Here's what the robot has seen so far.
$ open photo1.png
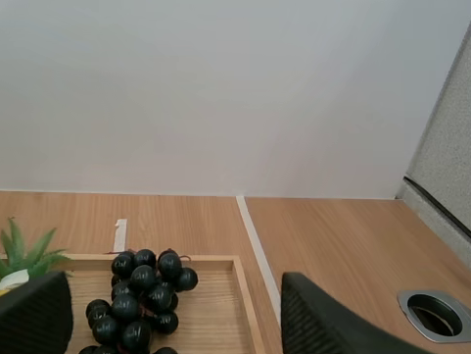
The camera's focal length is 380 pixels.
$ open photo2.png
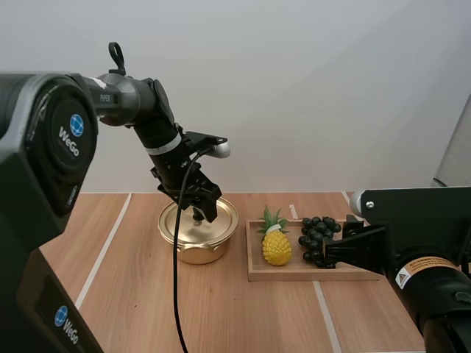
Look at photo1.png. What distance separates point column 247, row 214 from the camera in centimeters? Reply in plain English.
The distance between the lens and point column 247, row 214 is 53.0 centimetres.
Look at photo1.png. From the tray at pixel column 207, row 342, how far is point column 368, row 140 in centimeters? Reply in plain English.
The tray at pixel column 207, row 342 and point column 368, row 140 are 37.6 centimetres apart.
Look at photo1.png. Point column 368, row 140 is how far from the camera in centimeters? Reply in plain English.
Looking through the camera, point column 368, row 140 is about 56.3 centimetres away.
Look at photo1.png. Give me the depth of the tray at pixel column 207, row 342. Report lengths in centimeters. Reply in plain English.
The tray at pixel column 207, row 342 has a depth from the camera of 33.2 centimetres.
